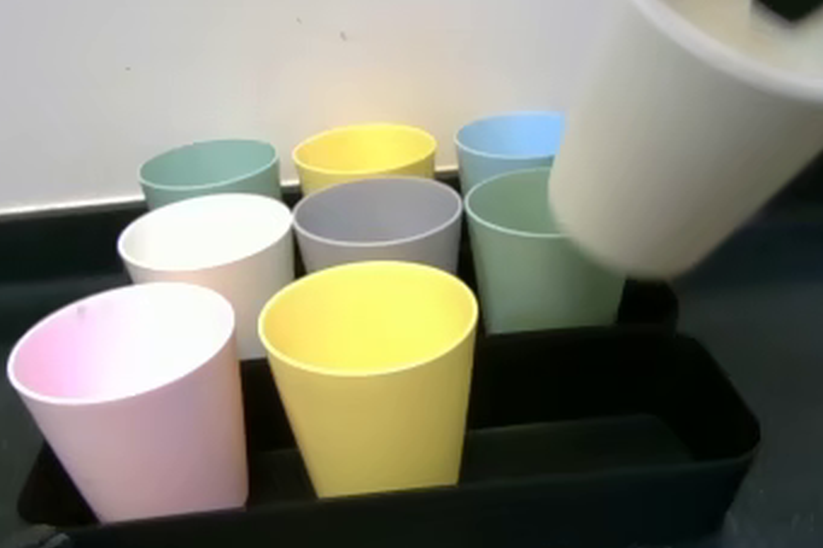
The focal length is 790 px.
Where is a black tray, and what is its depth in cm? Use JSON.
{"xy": [619, 481], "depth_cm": 26.1}
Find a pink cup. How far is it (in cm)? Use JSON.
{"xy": [129, 397], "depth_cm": 23.7}
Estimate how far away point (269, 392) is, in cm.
32.6
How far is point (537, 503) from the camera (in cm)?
26.5
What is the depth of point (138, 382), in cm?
29.4
